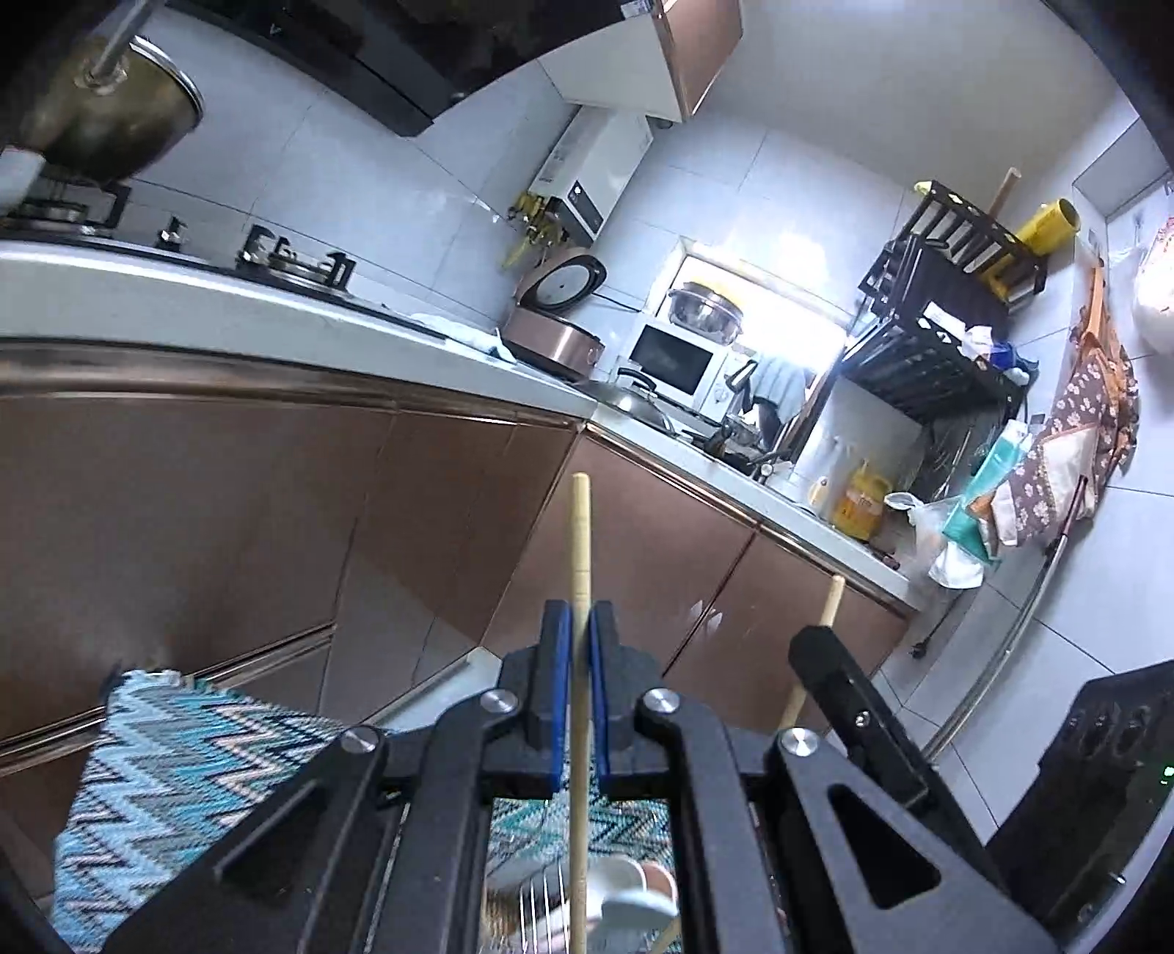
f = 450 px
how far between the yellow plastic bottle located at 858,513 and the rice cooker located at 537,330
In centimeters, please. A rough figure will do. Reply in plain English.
Around 115 cm, point to point.
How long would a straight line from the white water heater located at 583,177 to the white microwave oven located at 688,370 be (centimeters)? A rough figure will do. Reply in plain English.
Just about 72 cm.
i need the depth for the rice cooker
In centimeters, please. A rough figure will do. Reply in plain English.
It's roughly 131 cm from the lens.
